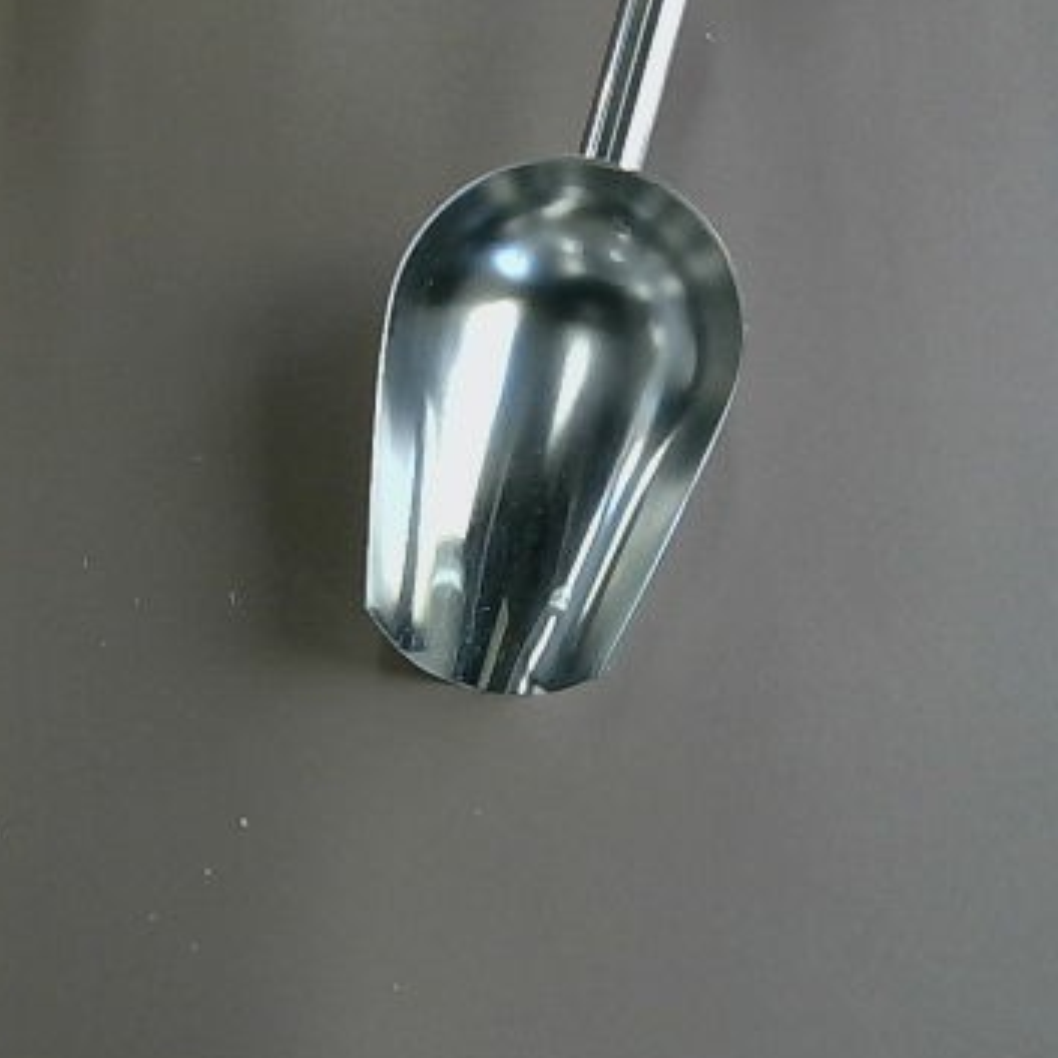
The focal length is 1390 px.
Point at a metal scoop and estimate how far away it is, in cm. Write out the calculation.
Pixel: (560, 329)
Opposite edges: (415, 239), (736, 292)
Size in the image = √((736 − 415)² + (292 − 239)²) = 325 px
Actual size ≈ 8.7 cm
Depth = focal length × actual size / size in the image = 1390 × 8.7 / 325 = 37.2 cm
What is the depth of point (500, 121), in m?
0.425
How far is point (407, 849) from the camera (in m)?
0.384
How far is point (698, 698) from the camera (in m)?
0.393
